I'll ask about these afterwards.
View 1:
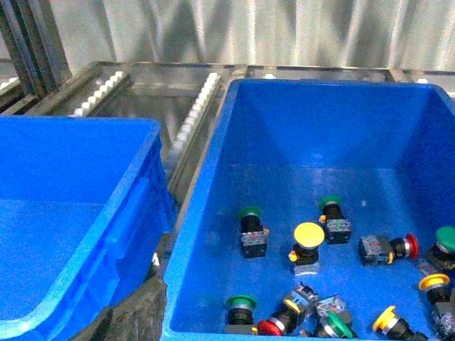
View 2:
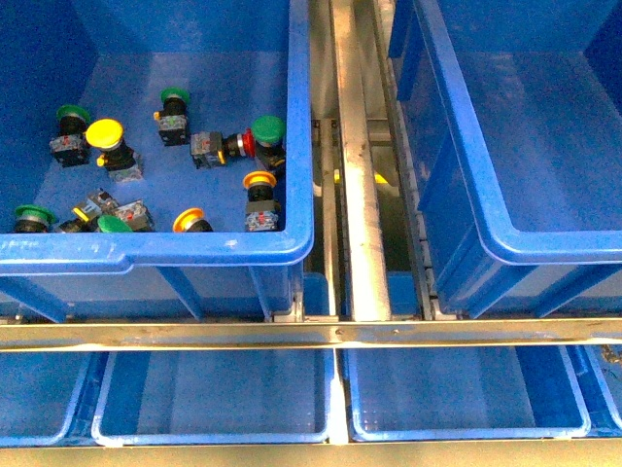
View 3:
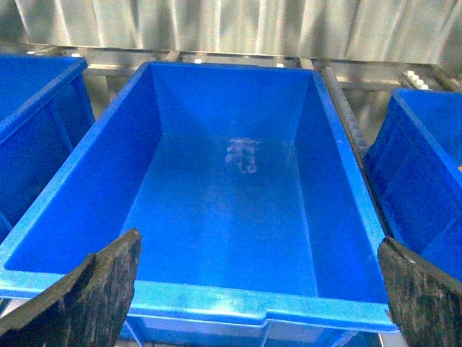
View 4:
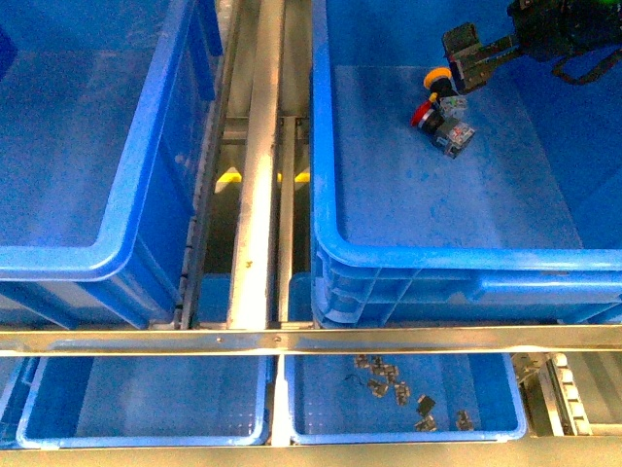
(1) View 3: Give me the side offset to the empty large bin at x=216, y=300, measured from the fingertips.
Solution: Left: 19 millimetres.
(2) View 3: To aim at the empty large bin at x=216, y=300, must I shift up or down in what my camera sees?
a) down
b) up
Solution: a) down
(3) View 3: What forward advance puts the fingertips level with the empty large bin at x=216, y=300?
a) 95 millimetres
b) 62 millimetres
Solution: b) 62 millimetres
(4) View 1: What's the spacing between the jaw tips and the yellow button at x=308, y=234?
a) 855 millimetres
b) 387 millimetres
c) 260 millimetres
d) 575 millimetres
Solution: b) 387 millimetres
